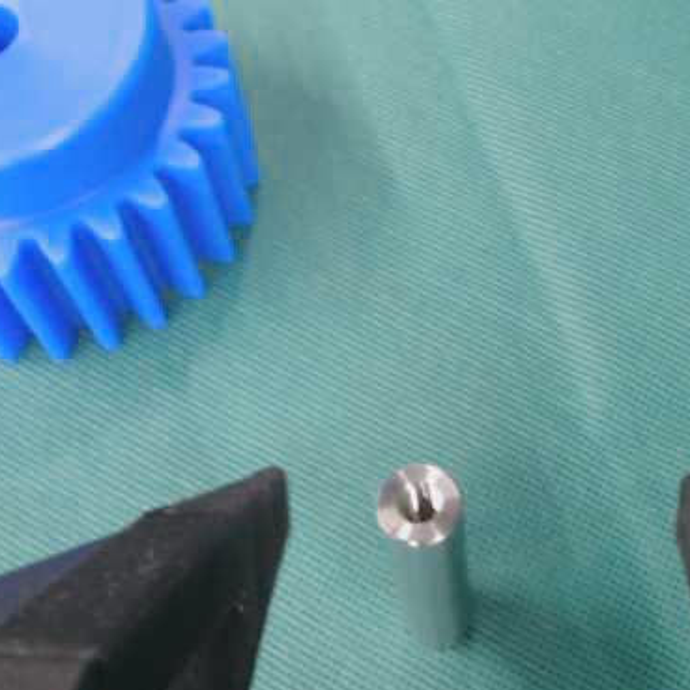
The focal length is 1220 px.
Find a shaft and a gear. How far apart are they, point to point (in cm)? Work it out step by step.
Shaft: pixel (425, 550), depth ≈ 16.4 cm
Gear: pixel (70, 169), depth ≈ 20.1 cm
Difference across the image ≈ 8.6 cm
Depth difference = 20.1 − 16.4 = 3.7 cm
Distance = √(difference across the image² + depth difference²) = √(8.6² + 3.7²) = 9.4 cm
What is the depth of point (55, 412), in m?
0.223
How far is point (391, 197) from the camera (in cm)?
24.4
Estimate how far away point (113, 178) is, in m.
0.207
